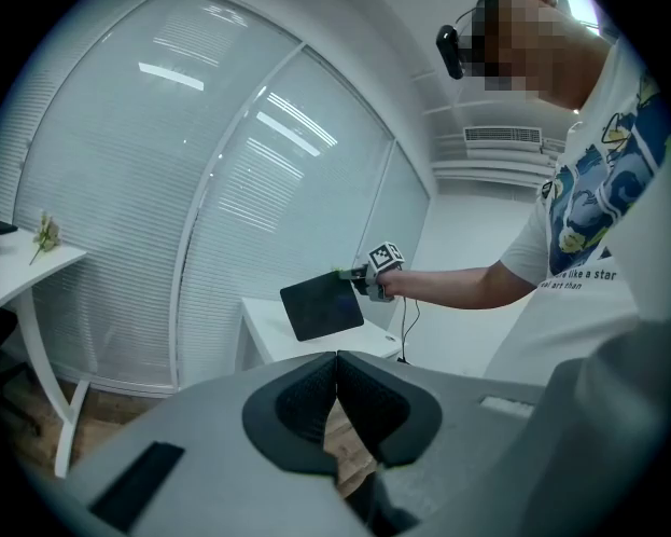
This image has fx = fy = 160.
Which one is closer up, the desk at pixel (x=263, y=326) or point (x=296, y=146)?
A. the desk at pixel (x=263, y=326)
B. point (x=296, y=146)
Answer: A
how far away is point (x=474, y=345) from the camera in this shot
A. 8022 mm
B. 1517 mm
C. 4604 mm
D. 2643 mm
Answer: B
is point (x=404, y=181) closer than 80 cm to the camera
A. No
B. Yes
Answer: A
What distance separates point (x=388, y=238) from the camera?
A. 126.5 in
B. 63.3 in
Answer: B
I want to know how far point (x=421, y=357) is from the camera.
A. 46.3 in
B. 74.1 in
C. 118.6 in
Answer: B
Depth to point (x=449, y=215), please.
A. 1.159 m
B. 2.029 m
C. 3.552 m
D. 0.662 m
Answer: B
